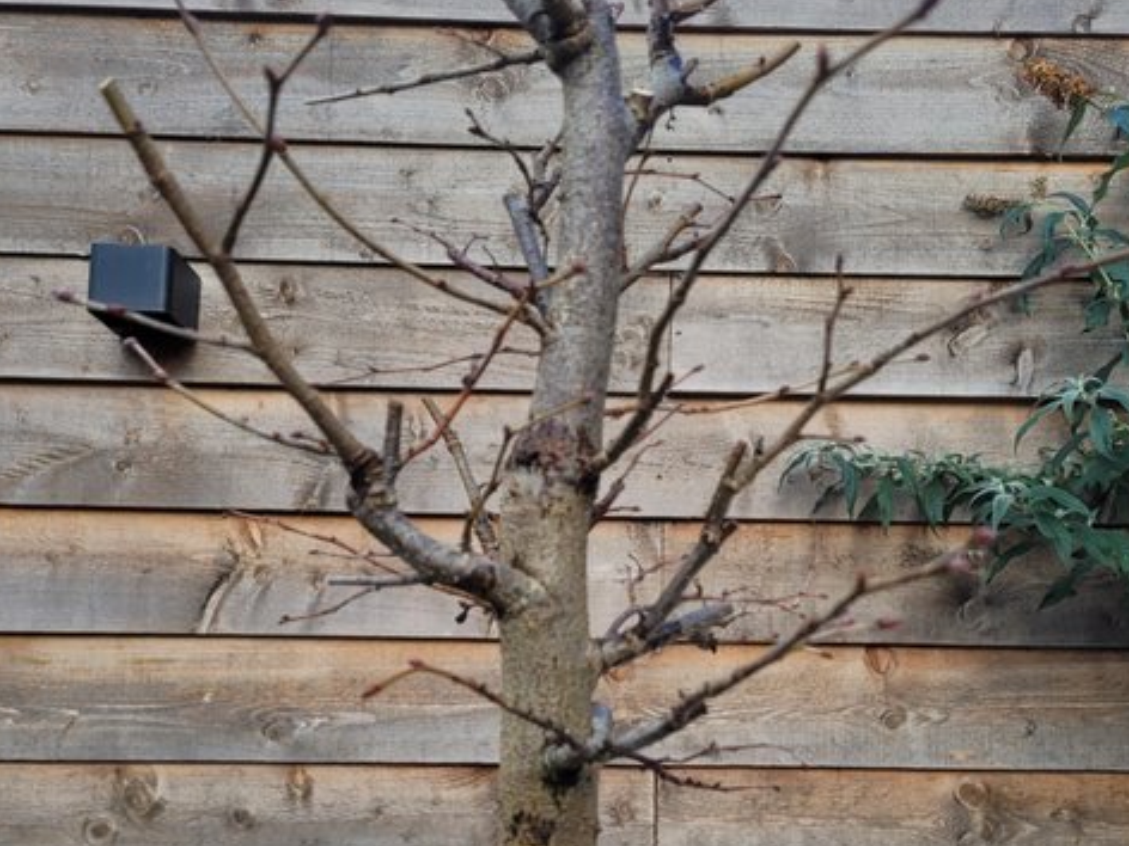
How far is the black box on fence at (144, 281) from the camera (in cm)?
175.0
